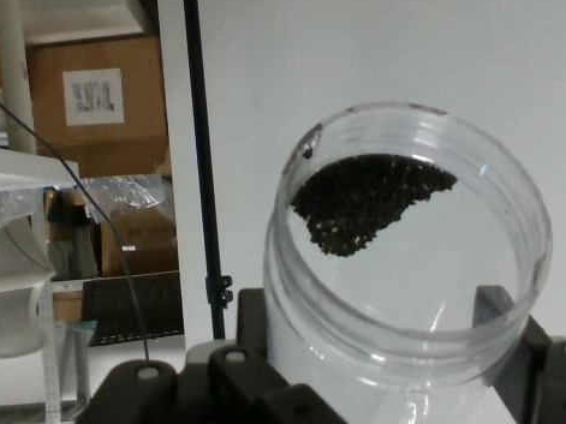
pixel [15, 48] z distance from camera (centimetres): 107.2
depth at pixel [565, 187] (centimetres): 107.8
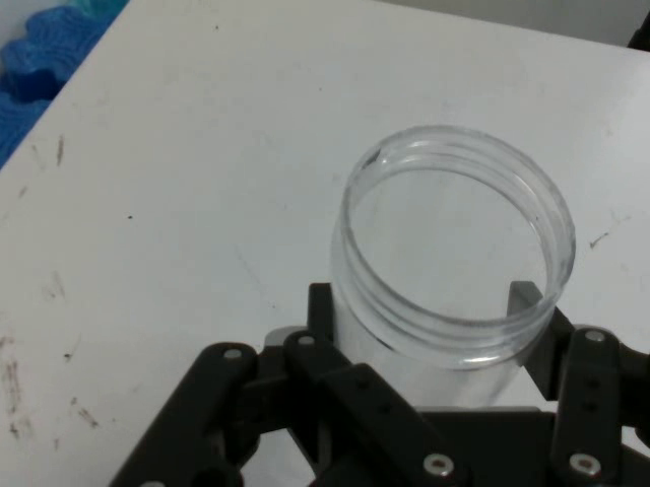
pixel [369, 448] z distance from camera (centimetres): 10.4
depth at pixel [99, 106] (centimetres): 52.8
